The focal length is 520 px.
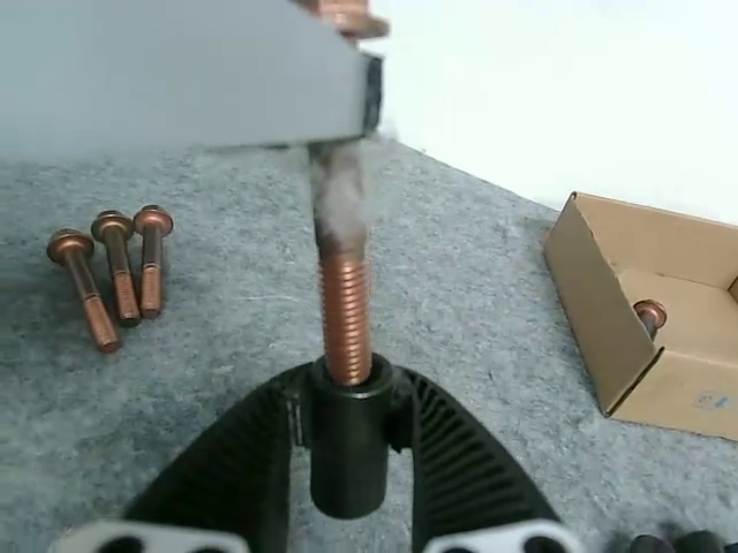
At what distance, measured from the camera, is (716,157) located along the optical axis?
0.379 m

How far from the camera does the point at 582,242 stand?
330 mm

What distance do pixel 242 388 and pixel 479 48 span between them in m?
0.330

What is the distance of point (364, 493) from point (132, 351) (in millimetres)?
161

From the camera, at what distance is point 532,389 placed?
0.276 m

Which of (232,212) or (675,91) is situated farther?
(675,91)

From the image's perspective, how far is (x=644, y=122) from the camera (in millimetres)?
391

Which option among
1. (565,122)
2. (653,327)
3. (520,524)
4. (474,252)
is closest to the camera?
(520,524)

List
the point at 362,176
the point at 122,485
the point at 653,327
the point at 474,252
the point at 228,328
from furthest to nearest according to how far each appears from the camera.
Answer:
the point at 474,252, the point at 653,327, the point at 228,328, the point at 122,485, the point at 362,176

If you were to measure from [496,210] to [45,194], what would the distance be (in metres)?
0.314

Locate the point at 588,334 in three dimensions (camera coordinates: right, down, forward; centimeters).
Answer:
(11.9, 3.3, 30.4)

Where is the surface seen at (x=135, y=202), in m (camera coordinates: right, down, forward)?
(-0.152, -0.046, 0.320)

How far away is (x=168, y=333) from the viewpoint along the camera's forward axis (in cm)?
24.7

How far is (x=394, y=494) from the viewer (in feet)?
0.692

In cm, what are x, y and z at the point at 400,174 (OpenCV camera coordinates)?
(1.4, -8.6, 43.3)

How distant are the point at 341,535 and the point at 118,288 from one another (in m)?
0.155

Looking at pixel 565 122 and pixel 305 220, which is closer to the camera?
pixel 305 220

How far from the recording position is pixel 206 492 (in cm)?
8.2

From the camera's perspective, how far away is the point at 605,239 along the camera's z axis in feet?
1.244

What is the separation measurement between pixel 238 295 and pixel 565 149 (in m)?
0.293

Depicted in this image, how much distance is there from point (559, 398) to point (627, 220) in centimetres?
16.2

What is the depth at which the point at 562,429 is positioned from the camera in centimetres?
26.0
